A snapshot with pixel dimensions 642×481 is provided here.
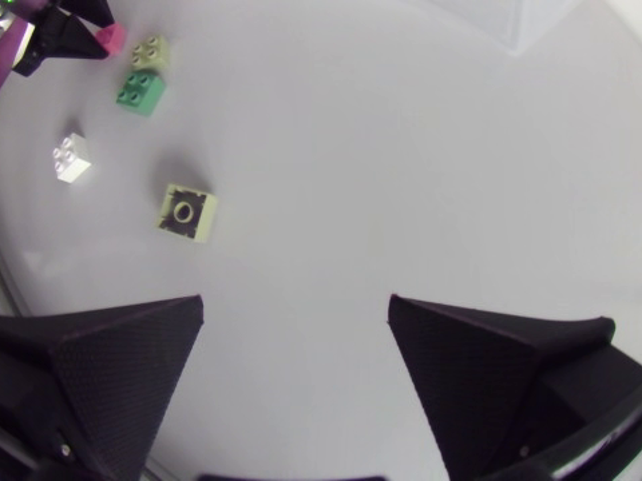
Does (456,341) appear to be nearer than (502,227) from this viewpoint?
Yes

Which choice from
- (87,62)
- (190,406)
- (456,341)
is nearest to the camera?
(456,341)

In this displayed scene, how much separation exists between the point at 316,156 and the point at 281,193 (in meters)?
0.034

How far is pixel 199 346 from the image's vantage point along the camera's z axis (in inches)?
7.71

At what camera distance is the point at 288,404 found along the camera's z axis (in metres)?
0.191

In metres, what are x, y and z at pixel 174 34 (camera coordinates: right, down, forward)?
(-0.136, -0.195, 0.214)

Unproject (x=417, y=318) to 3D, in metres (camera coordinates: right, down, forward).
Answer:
(0.032, 0.026, 0.095)

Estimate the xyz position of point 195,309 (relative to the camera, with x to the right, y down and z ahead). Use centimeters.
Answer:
(-4.6, 2.6, 10.5)

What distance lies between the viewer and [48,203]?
8.20 inches

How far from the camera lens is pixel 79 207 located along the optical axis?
0.676ft

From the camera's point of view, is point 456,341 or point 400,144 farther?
point 400,144

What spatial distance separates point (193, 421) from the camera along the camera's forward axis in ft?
0.630

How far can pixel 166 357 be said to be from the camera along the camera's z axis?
82 millimetres

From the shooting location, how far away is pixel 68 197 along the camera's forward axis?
0.207 m

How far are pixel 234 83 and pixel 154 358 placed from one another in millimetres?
207

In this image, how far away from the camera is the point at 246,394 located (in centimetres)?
19.3

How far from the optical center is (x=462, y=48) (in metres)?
0.205

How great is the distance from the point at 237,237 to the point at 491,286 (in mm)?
182

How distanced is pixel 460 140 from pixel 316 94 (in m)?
0.112

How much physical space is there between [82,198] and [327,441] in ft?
0.933

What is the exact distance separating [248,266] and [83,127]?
21.8 centimetres

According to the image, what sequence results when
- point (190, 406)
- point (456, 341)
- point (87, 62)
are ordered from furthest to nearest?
point (87, 62)
point (190, 406)
point (456, 341)
